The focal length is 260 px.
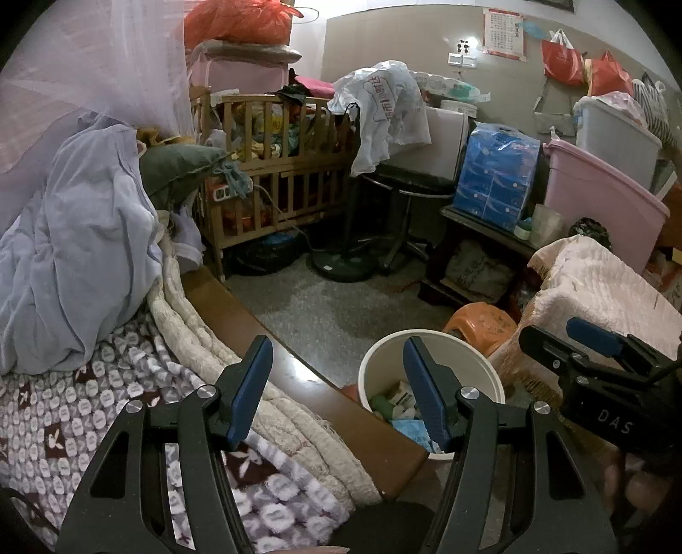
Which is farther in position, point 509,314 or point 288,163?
point 288,163

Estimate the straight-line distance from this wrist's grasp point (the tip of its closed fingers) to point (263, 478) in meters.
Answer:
0.16

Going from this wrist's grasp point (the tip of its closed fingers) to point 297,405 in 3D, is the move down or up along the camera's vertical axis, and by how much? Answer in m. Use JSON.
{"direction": "down", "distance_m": 0.090}

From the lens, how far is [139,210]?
0.27 m

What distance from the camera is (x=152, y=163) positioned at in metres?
0.33

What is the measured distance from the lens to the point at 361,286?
4.014ft

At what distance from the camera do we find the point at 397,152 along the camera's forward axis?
1.07 meters

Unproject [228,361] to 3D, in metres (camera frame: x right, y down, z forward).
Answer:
(-0.124, 0.094, 0.271)

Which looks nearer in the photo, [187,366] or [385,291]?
[187,366]

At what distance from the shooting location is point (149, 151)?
34.1 centimetres

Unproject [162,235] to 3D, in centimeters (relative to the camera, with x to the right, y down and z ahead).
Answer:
(-30.4, -7.5, 38.0)

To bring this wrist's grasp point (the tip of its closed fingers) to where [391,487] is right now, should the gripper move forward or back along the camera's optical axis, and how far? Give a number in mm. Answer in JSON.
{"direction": "forward", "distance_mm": 55}

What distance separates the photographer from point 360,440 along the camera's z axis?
229 millimetres

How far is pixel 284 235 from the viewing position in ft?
4.00

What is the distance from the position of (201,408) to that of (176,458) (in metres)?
0.22

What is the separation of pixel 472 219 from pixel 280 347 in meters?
0.85

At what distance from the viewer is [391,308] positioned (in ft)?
3.64

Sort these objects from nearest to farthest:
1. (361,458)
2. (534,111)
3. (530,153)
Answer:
(361,458), (530,153), (534,111)

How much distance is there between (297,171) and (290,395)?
3.426 feet

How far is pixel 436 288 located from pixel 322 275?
0.54 m

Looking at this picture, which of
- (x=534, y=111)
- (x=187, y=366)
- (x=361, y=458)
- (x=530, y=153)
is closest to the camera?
(x=361, y=458)

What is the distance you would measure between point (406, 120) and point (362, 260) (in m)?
0.72

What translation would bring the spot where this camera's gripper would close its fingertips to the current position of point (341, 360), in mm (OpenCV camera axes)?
(14, 242, 734)

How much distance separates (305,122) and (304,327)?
0.87 meters

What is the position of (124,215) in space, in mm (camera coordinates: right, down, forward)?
(-277, -83, 252)

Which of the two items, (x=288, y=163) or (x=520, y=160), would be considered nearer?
(x=520, y=160)

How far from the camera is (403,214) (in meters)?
1.32
